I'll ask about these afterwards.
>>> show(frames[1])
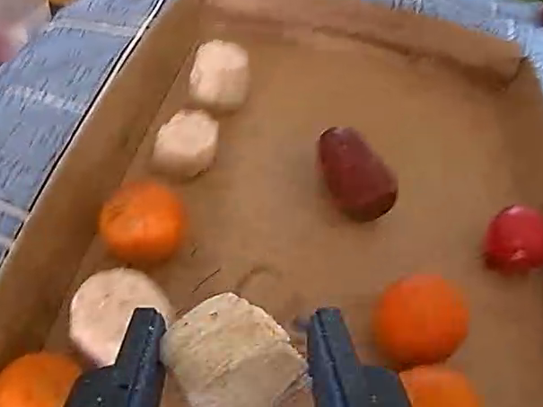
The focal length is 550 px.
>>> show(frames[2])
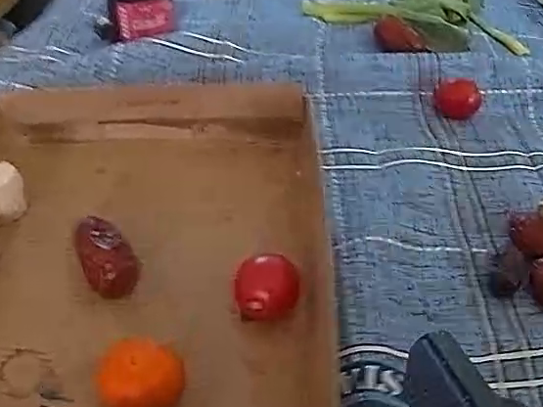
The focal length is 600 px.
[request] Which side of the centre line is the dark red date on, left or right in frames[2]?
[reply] left
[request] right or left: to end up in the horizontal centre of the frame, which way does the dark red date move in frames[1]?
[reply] left
